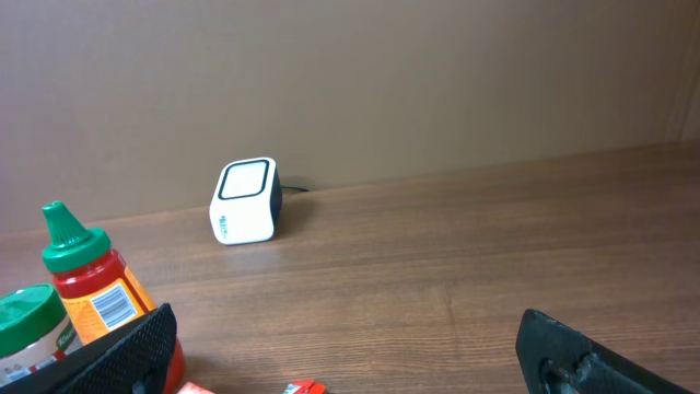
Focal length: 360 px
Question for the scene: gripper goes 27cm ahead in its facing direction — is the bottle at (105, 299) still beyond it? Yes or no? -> no
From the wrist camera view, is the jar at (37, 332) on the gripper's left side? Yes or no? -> yes
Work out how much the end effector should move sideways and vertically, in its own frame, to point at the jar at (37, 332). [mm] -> Aligning the claw with the jar at (37, 332) in the gripper's own frame takes 255mm to the left and 151mm down.
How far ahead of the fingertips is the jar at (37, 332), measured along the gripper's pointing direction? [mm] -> The jar at (37, 332): 144mm.
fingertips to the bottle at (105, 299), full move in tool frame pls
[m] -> Move 0.175m to the left, 0.103m down and 0.128m forward.
